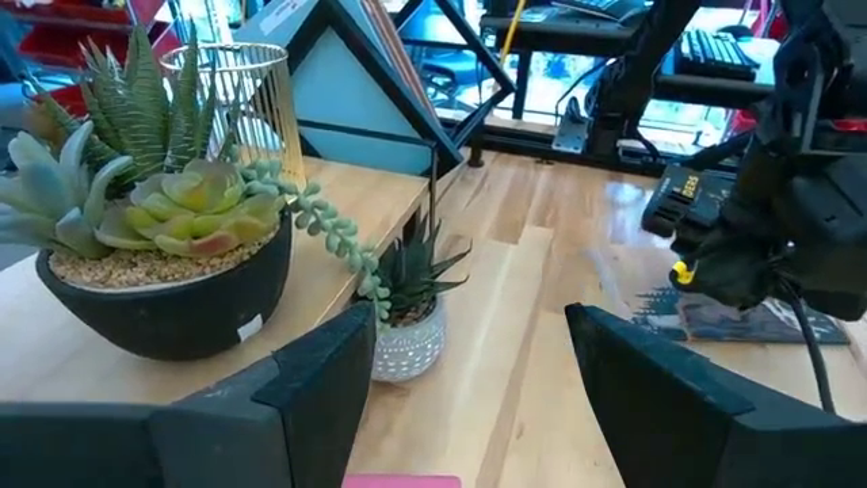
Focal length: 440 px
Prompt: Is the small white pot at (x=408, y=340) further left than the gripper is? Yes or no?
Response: yes

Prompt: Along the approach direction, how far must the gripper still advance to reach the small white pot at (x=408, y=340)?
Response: 21.7 centimetres

